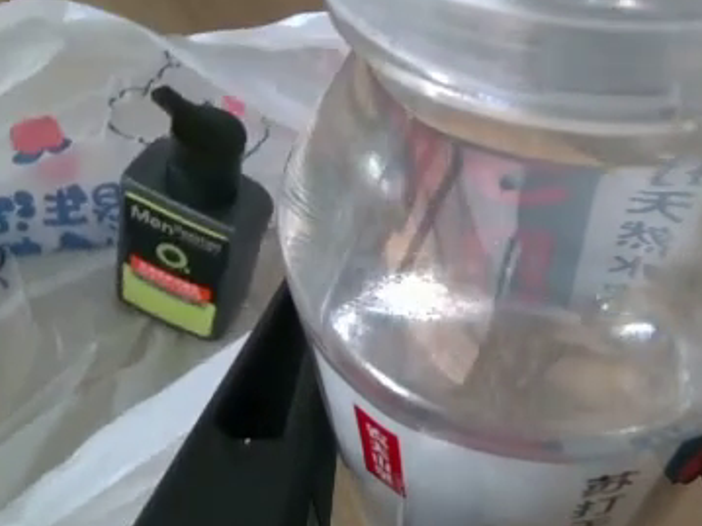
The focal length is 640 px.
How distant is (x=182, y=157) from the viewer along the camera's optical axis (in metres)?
0.292

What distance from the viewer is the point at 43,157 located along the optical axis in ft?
1.213

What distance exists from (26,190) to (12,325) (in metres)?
0.081

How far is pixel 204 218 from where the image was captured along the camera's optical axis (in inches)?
11.90

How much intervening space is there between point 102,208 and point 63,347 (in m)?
0.089

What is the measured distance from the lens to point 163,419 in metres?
0.283

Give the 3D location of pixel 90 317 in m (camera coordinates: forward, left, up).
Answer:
(0.352, 0.133, -0.029)

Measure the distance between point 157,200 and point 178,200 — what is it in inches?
0.40

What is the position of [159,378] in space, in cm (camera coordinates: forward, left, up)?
(35.0, 9.8, -6.0)

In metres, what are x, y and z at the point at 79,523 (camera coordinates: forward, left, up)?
(0.289, 0.114, -0.111)

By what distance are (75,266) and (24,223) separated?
34 millimetres

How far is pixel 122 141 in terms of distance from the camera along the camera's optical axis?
37.5cm

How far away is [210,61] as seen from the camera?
32.1cm

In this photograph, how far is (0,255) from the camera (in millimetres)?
360

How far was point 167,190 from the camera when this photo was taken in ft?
0.995

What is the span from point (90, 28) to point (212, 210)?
12.1cm

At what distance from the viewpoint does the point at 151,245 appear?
1.072 ft
